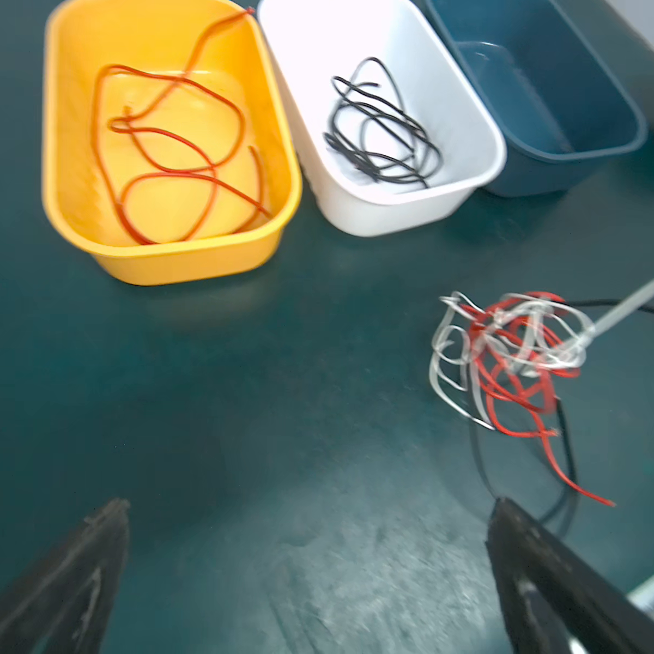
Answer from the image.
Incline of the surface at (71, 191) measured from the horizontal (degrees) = 84
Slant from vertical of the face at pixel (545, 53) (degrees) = 6
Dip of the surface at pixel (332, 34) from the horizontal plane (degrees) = 77
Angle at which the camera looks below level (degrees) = 66
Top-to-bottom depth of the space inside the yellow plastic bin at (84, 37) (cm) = 6.4
